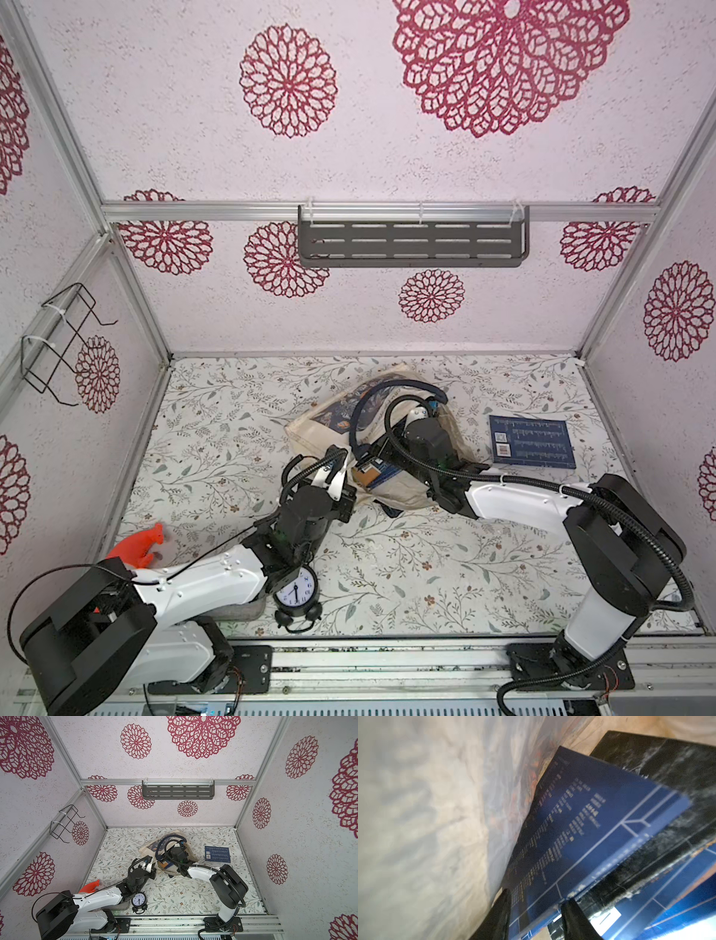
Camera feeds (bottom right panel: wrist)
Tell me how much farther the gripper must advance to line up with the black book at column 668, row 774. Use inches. 2.0 inches
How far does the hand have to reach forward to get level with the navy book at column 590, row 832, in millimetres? 7 millimetres
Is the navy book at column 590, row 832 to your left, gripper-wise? no
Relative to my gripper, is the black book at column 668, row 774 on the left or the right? right
